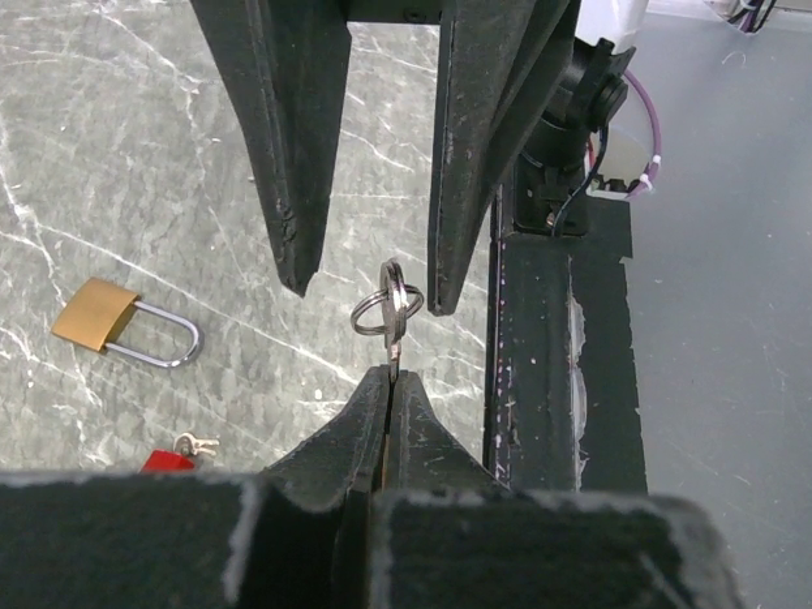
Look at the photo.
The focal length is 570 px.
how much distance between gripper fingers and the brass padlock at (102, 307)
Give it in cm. ~40.2 centimetres
